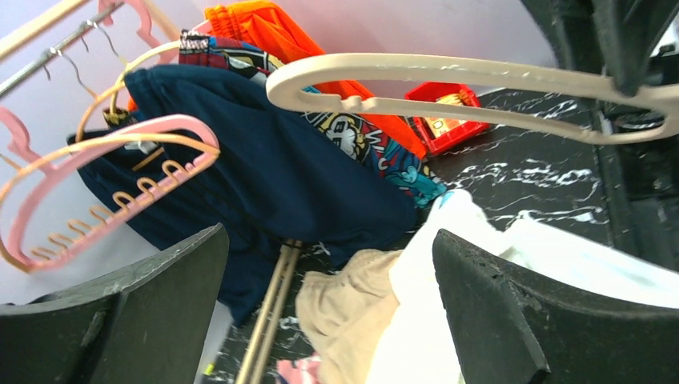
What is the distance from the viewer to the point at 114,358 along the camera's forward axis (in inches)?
2.91

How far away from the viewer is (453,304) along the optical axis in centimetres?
12.5

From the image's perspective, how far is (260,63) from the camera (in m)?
0.51

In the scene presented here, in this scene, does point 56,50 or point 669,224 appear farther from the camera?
point 56,50

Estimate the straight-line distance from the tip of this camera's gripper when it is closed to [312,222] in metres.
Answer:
0.51

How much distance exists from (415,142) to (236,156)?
0.36 metres

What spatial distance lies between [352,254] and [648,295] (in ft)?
1.42

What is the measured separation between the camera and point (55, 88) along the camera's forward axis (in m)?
0.52

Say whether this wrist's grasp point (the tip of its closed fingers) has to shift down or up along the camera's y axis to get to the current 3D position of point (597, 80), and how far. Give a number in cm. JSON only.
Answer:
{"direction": "up", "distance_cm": 7.8}

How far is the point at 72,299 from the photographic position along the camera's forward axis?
0.07m

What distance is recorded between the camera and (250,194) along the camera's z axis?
0.62 meters

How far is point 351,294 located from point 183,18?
2.364ft

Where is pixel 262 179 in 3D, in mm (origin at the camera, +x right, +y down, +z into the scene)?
(-121, -27, 592)

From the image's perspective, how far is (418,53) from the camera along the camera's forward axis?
77.2cm

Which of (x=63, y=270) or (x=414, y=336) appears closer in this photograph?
(x=414, y=336)

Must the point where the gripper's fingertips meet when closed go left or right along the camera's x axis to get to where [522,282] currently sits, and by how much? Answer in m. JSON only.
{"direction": "right", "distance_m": 0.051}

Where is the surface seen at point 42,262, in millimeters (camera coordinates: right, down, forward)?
(-479, 110, 563)

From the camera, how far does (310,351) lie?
0.61 m

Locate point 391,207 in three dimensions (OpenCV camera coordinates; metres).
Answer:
(0.104, 0.022, 0.614)

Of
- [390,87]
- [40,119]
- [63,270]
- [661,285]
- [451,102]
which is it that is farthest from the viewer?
[390,87]

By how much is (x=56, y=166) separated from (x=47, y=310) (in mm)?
491

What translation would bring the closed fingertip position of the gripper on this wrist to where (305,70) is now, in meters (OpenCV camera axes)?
(-0.010, -0.074, 0.006)

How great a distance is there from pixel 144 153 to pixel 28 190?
161 millimetres

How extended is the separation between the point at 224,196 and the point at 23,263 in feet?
1.06

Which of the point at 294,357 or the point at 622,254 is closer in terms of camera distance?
the point at 622,254

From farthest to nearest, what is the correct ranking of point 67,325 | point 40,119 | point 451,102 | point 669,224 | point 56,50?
point 451,102, point 40,119, point 56,50, point 669,224, point 67,325

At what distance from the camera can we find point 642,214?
17.40 inches
